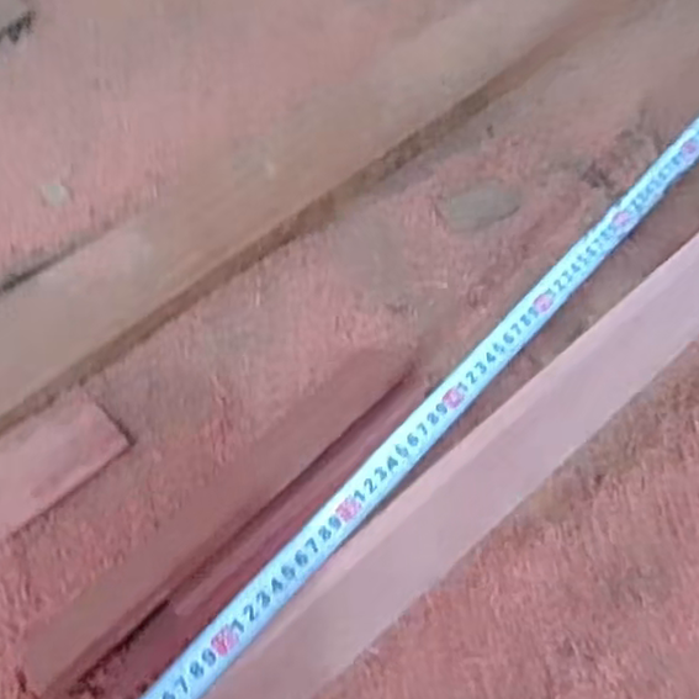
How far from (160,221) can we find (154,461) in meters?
0.244

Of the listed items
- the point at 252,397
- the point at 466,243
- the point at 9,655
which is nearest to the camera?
the point at 9,655

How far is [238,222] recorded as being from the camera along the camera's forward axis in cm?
79.2

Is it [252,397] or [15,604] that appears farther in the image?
[252,397]

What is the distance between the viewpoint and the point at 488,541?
0.684 meters

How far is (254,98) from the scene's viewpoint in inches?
35.95

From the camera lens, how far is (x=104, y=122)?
0.905 metres

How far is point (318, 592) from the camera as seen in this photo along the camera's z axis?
0.464 meters

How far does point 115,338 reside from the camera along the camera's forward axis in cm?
73.8

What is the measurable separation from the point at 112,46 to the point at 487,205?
0.474 metres

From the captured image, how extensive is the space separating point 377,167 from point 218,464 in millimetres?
365

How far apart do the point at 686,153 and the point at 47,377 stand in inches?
21.89

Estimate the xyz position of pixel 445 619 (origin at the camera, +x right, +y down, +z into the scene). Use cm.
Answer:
(7.4, 21.1, 64.7)

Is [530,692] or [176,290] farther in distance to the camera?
[176,290]

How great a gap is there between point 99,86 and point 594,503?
2.262ft

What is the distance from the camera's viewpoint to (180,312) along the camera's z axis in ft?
2.543

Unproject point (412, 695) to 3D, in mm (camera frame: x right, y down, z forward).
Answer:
(47, 261, 624)

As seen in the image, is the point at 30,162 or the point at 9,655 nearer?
the point at 9,655

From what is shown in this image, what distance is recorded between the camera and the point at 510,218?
34.31 inches

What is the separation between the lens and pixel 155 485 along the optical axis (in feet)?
2.273

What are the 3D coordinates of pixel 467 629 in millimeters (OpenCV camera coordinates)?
(92, 218, 647)

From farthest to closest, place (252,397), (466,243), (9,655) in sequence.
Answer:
(466,243) > (252,397) > (9,655)

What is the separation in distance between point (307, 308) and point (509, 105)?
1.178 ft
